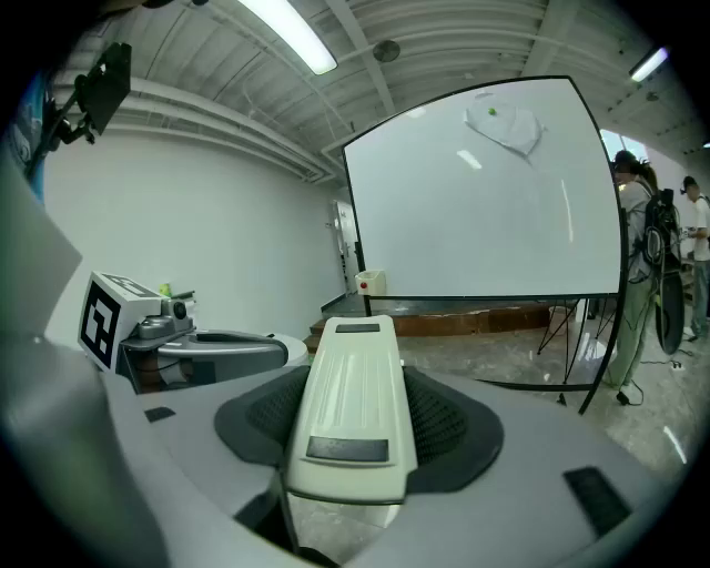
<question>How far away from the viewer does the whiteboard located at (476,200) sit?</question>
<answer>0.53 meters.</answer>
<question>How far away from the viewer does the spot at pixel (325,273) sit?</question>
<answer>2.95 meters.</answer>
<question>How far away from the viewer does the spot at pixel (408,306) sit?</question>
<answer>2.24 meters.</answer>
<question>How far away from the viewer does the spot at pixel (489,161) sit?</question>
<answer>0.45 meters.</answer>
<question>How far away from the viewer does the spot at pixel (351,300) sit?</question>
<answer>3.25 meters.</answer>
